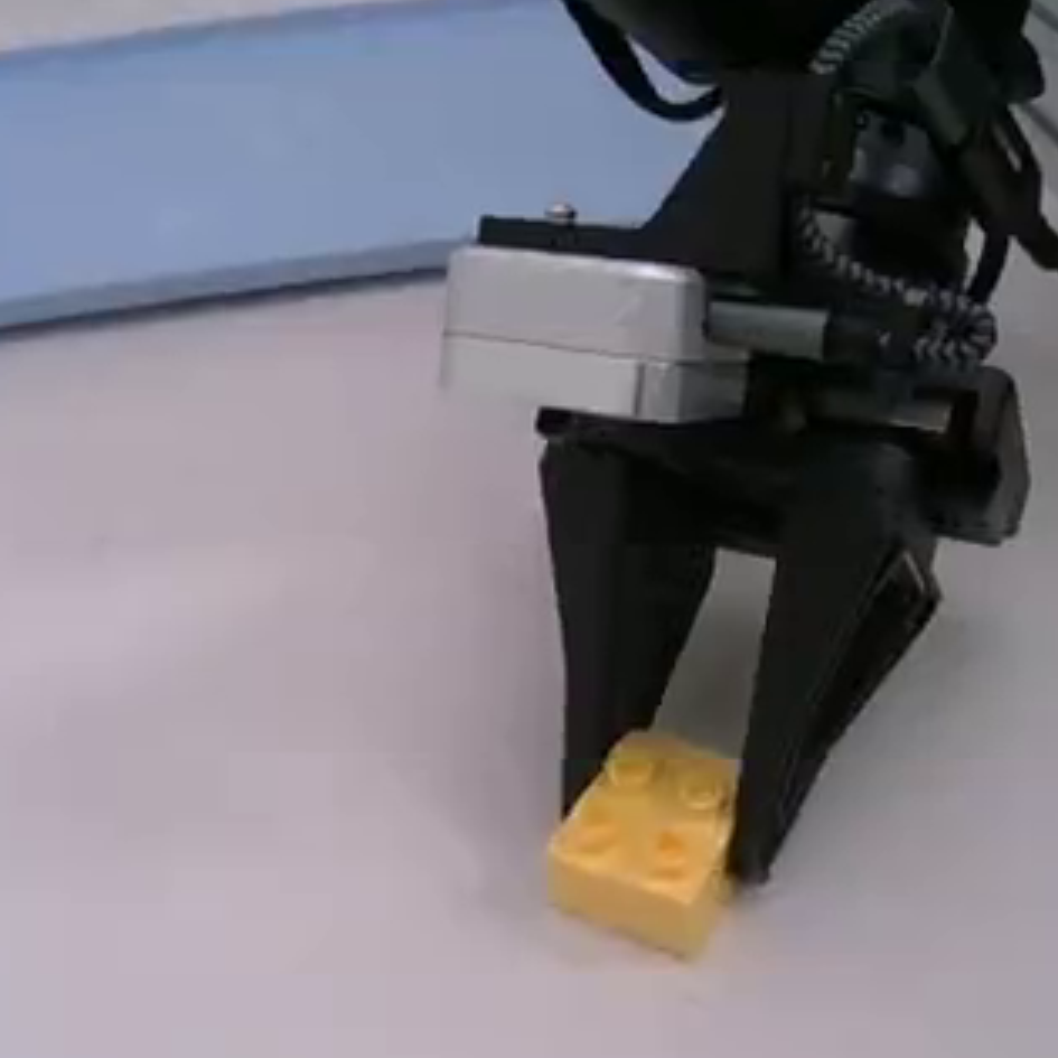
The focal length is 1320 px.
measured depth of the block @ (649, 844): 26.0 cm
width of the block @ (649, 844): 3.3 cm
